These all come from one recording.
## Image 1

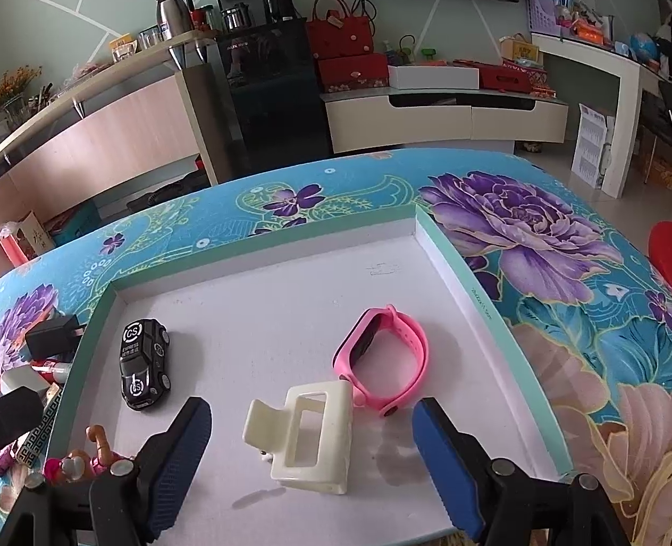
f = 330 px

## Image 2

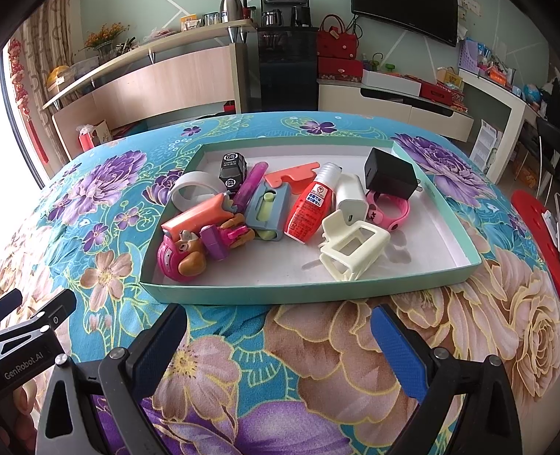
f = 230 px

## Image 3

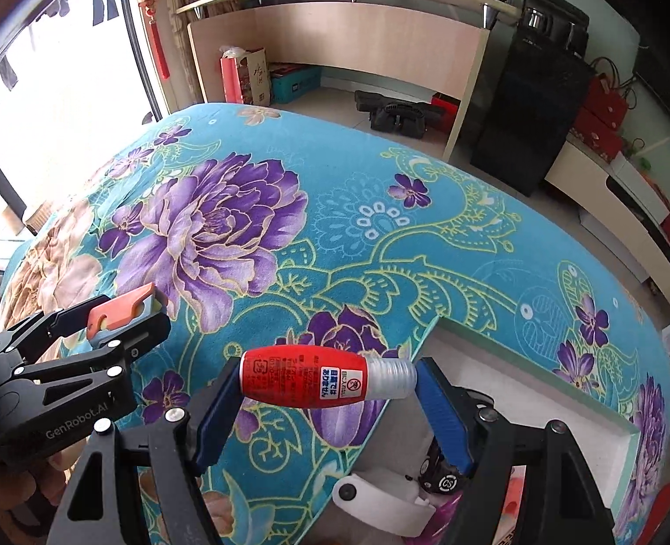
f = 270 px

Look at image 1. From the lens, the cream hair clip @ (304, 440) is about 14.7 cm away.
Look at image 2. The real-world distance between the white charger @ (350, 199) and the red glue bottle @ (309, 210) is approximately 3.5 cm.
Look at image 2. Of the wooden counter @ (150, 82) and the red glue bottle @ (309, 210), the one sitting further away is the wooden counter.
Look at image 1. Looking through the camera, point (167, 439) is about 7.3 cm away.
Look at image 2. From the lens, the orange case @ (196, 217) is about 17.8 cm away.
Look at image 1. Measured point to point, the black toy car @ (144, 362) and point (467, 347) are 21.0 cm apart.
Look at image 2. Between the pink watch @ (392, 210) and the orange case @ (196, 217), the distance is 20.0 cm.
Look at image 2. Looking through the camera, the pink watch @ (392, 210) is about 22.7 cm away.
